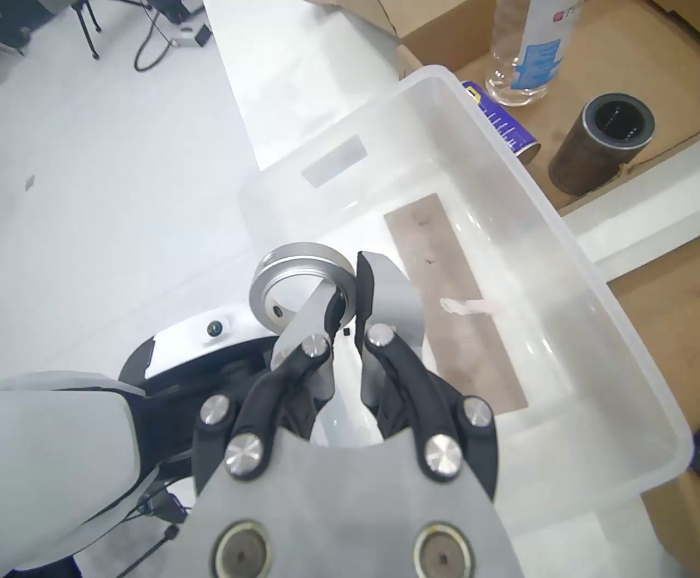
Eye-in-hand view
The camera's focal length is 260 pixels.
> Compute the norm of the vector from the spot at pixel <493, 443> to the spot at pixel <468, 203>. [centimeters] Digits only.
24.0
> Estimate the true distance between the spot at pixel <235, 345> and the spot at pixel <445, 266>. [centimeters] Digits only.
68.3
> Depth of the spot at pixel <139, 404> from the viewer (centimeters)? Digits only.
57.6
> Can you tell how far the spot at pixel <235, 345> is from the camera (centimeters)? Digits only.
75.2
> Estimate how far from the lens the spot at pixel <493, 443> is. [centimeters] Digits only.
6.3
